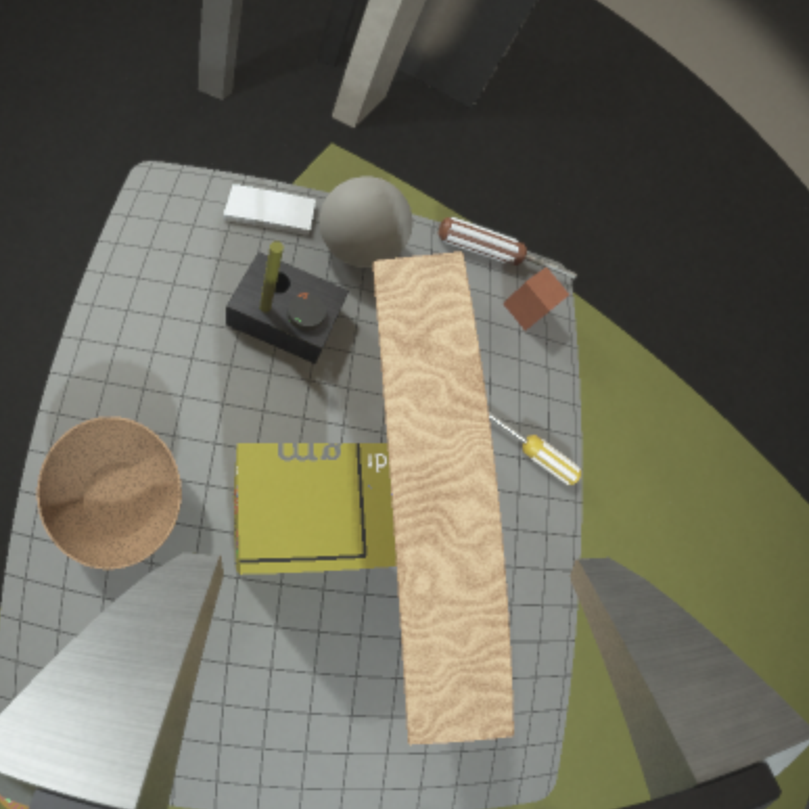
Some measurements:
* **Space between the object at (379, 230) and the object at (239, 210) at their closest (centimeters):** 1.2 centimeters
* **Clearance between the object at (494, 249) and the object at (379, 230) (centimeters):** 4.2 centimeters
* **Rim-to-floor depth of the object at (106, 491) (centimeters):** 3.2 centimeters
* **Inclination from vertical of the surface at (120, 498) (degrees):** 90 degrees
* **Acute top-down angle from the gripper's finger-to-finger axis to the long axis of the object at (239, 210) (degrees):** 4 degrees
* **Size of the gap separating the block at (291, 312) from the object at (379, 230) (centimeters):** 2.3 centimeters
